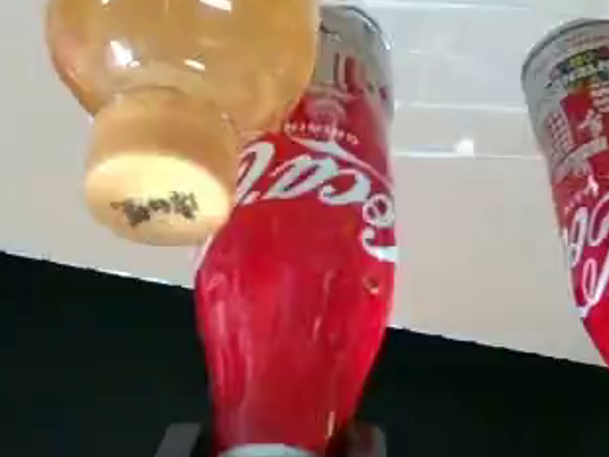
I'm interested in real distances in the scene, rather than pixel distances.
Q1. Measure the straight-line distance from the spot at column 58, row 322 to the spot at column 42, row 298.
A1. 2.6 centimeters

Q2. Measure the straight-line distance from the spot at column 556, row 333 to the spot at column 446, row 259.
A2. 19.2 centimeters

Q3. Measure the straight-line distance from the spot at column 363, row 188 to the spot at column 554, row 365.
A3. 72.4 centimeters

